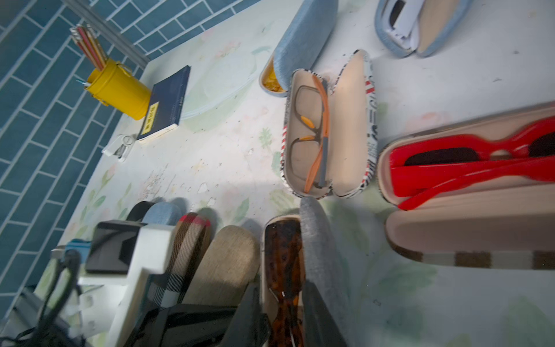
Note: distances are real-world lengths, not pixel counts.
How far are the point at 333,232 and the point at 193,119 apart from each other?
0.359 meters

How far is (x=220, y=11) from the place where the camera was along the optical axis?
0.554m

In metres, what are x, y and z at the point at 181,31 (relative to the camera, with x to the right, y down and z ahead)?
(-0.317, -0.443, 0.628)

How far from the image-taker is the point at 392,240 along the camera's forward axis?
14.2 cm

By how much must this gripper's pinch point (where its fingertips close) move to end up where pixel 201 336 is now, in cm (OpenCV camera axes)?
(-5.1, 4.3, 3.0)

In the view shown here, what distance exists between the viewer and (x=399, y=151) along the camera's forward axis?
16.2 centimetres

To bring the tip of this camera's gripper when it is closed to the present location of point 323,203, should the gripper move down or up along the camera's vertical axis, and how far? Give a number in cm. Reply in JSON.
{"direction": "up", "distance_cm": 2.5}

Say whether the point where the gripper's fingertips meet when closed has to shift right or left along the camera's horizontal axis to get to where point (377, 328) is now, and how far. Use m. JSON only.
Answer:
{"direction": "right", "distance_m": 0.080}

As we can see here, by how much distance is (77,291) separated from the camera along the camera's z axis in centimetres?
13.1

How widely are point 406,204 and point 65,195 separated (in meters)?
0.839

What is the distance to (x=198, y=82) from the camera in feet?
1.521

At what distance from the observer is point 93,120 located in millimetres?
625

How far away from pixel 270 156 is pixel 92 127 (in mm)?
693

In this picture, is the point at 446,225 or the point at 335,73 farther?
the point at 335,73

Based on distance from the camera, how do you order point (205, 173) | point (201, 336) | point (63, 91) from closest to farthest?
point (201, 336)
point (205, 173)
point (63, 91)

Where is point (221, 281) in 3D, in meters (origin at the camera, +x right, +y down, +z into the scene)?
(-0.060, 0.098, 0.200)

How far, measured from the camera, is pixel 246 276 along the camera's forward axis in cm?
20.1

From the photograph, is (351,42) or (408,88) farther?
(351,42)

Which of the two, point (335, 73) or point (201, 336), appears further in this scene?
point (335, 73)

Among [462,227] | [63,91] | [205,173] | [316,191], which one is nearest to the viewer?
[462,227]

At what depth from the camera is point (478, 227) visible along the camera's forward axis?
0.141m

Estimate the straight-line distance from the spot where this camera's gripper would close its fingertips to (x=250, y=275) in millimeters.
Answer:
122

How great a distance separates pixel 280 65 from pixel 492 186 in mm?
232

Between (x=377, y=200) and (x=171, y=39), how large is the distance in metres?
0.800

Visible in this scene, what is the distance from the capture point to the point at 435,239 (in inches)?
5.44

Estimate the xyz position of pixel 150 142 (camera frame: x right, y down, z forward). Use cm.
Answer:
(-30.9, -8.1, 46.7)

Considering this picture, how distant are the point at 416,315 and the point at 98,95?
0.703 meters
